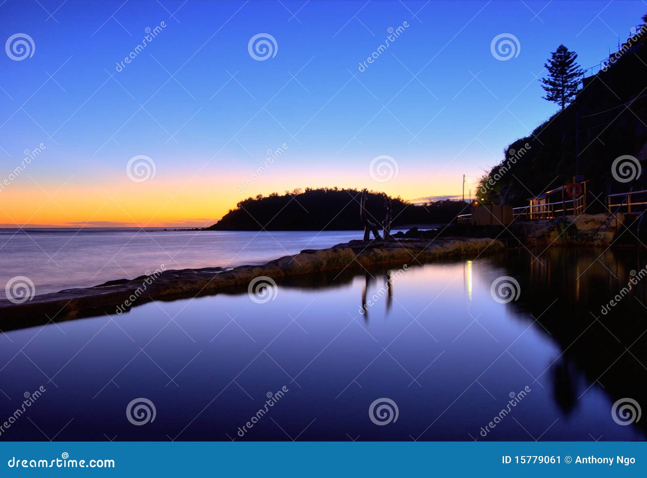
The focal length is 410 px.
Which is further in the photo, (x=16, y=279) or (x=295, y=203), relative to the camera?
(x=295, y=203)

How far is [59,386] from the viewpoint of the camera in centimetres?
300

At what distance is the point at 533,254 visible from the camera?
534 inches

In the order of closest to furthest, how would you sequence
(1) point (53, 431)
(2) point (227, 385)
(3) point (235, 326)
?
(1) point (53, 431) < (2) point (227, 385) < (3) point (235, 326)

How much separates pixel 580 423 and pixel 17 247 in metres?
36.8

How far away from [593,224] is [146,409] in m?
18.1

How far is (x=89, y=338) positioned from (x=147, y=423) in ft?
7.60

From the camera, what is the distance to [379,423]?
235 centimetres

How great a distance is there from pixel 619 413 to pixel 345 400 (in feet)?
5.18

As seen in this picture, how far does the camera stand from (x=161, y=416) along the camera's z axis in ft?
8.15

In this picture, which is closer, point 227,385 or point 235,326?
point 227,385

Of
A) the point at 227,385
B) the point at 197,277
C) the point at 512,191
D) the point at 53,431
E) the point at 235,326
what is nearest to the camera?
the point at 53,431

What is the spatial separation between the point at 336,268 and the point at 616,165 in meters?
23.4

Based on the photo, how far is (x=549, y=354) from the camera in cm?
340

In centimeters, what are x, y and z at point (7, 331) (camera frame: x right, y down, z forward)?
(-348, 102, 450)

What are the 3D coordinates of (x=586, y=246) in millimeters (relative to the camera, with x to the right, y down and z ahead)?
(9994, 277, 15570)

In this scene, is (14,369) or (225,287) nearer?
(14,369)

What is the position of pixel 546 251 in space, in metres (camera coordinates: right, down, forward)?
(8.00, 0.43, 14.65)

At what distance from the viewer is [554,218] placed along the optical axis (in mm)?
17688

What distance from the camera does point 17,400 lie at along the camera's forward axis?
9.06 feet

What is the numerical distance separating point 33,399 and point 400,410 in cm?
246

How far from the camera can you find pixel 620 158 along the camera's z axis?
80.7 feet

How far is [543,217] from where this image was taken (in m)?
22.4
